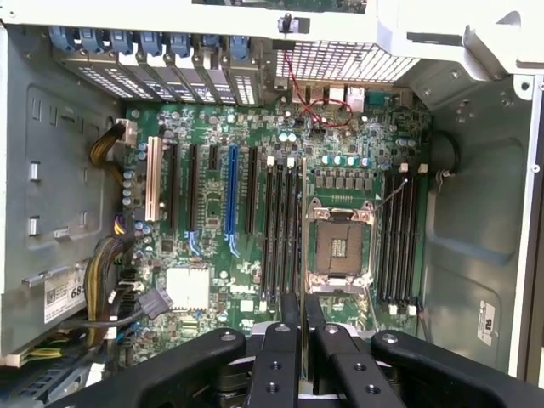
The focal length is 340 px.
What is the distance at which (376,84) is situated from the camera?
0.311m

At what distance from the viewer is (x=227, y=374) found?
0.315 ft

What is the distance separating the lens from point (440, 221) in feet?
1.092

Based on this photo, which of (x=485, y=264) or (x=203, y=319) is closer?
(x=485, y=264)

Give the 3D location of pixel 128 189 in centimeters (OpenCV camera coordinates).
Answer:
(-14.6, -1.8, 34.1)

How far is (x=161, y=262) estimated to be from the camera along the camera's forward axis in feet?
1.160

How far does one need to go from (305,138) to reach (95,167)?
205 mm

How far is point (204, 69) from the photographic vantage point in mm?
247

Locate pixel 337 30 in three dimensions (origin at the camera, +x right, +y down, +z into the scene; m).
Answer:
(0.039, -0.105, 0.197)

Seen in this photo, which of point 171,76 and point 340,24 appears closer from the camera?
point 340,24

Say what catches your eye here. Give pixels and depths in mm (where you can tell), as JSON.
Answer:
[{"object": "ram", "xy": [304, 229]}, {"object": "silver square socket", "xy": [340, 242], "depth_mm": 352}]

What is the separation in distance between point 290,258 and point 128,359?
8.02 inches

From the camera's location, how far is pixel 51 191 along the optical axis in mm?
247

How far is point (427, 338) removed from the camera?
0.346 meters

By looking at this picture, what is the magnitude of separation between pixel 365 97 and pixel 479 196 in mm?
144

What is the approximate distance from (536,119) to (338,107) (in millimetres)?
165

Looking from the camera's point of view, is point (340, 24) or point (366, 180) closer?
point (340, 24)

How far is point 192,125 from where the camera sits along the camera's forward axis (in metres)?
0.347
